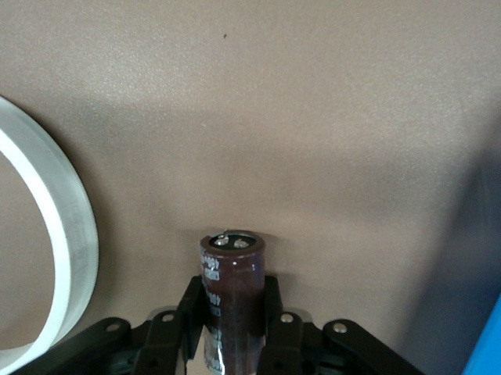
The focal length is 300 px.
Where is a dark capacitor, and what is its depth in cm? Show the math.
Position in the image: (230, 269)
Endpoints: (208, 302), (264, 302)
Size in pixels = 264 - 208 = 56 px
True size ~ 2.5 cm
Distance from the camera = focal length * true size / size in pixels = 300 * 2.5 / 56 = 13.4 cm
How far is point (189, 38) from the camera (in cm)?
13.4
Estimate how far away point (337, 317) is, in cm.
15.5
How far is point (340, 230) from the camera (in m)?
0.146
